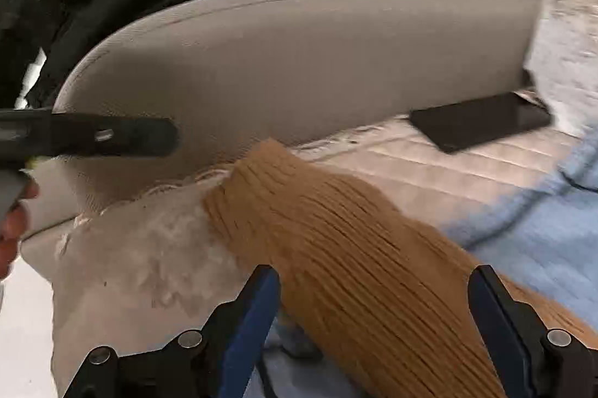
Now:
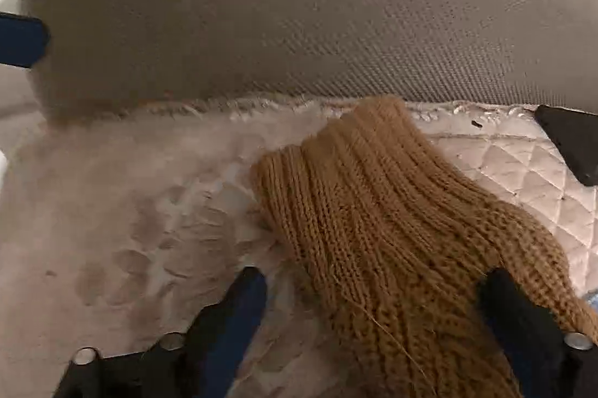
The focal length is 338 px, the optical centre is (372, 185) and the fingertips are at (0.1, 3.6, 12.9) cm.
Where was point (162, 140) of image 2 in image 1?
[158, 204]
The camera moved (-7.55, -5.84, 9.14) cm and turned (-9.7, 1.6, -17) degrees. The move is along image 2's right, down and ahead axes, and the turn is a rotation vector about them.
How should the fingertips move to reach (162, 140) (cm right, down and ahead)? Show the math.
Same point in image 1: (158, 204)
Lens distortion: too large to triangulate
Depth ≈ 15.7 cm
Right of the camera ≈ -11.5 cm
Down from the camera ≈ -2.5 cm
From the fingertips = (right, down, depth) - fingertips = (-11.5, -2.5, 15.7) - (0.1, 3.6, 12.9) = (-11.6, -6.1, 2.8) cm
If I closed now, would that point be between the fingertips? no
